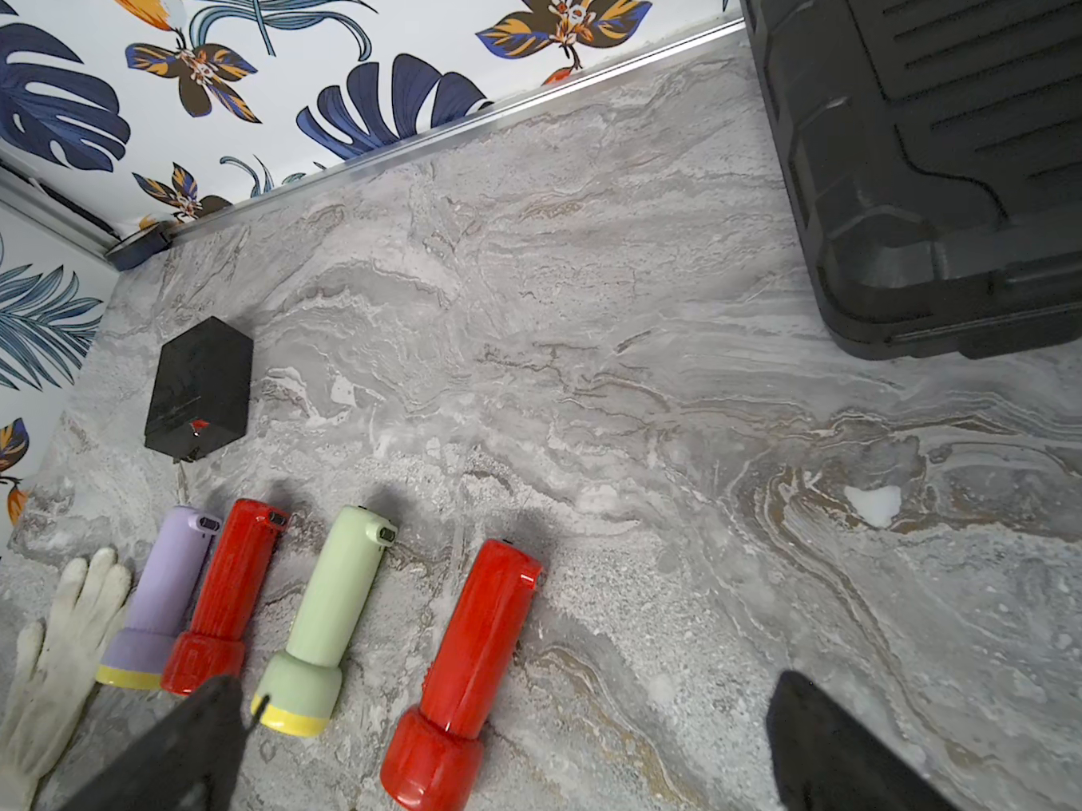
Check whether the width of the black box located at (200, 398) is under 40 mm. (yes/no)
No

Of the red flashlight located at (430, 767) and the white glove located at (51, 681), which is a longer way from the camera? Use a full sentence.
Comparing the white glove located at (51, 681) and the red flashlight located at (430, 767), the more distant object is the white glove.

